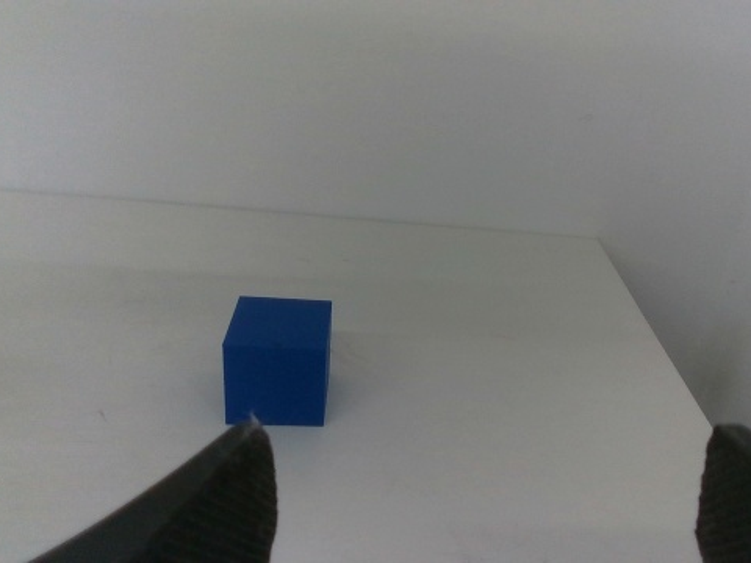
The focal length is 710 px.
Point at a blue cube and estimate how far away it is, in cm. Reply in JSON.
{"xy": [276, 344], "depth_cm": 36.3}
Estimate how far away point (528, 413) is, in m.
0.419
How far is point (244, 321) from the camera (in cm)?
38.2
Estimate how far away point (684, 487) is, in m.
0.376
